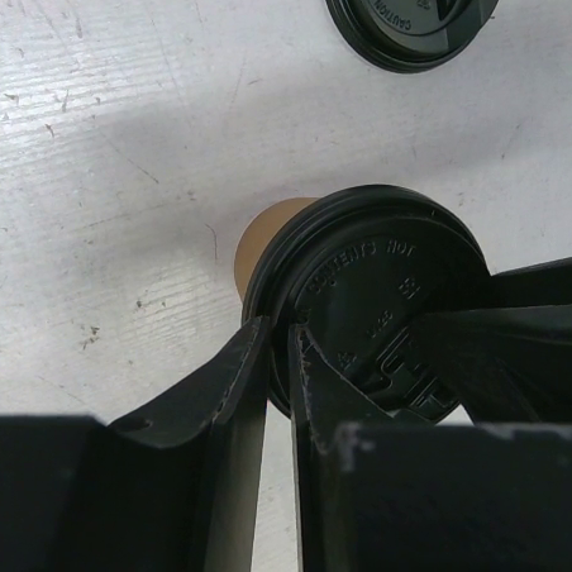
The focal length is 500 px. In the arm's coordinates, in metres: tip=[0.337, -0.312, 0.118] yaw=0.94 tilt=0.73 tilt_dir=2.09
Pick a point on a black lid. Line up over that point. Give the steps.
Black lid: pixel (408, 18)
Where the gripper would land: (275, 328)
Error right in the picture ≈ 0.087 m
Error up in the picture ≈ 0.113 m
Picture right, in the arm's axes = (cos(yaw), sin(yaw)) = (cos(0.94), sin(0.94)) = (0.590, 0.808)
Picture up, in the arm's axes = (-sin(yaw), cos(yaw)) = (-0.808, 0.590)
Move = error right × picture right + error up × picture up = 0.087 × (0.590, 0.808) + 0.113 × (-0.808, 0.590) = (-0.040, 0.137) m
New position = tip + move = (0.337, -0.312) + (-0.040, 0.137) = (0.297, -0.175) m
Length of the move = √((-0.040)² + 0.137²) = 0.143 m
Lined up before the move (within 0.02 m)? 0.143 ≥ 0.02, so no
